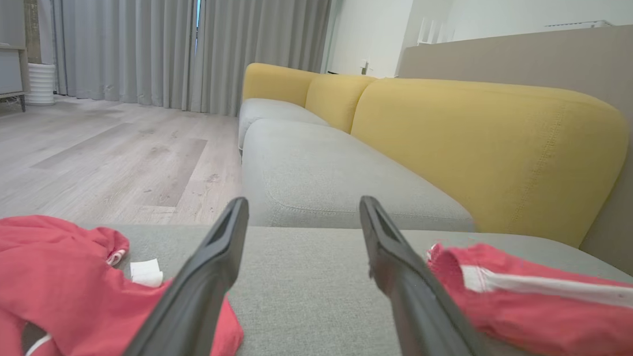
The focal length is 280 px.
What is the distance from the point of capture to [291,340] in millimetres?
222

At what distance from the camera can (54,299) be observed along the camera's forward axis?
0.506 ft

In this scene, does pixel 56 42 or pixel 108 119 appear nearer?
pixel 108 119

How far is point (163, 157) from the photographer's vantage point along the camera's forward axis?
5.362 feet

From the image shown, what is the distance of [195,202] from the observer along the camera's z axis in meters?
1.196

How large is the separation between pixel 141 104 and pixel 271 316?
11.803 feet

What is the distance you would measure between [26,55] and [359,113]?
8.390 ft

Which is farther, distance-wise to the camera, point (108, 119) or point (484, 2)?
point (108, 119)

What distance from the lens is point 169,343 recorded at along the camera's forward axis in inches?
2.28

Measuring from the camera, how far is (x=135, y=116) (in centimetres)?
255.1

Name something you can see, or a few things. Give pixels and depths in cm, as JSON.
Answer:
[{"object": "long sofa", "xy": [324, 177], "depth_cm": 70.7}, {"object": "floor", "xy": [77, 154], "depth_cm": 145.3}, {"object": "ribbed white cylinder", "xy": [40, 82], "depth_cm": 221.0}]

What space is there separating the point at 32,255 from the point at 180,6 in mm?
3601

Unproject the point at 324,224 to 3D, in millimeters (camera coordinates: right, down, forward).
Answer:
(17, 98, 592)

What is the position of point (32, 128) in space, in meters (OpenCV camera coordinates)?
(-1.849, -0.322, 1.683)

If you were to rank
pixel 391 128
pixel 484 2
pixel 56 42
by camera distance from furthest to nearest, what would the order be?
pixel 56 42 → pixel 484 2 → pixel 391 128

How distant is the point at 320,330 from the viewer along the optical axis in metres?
0.237

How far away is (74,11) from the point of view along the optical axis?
2672mm

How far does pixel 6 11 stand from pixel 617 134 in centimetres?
370.5
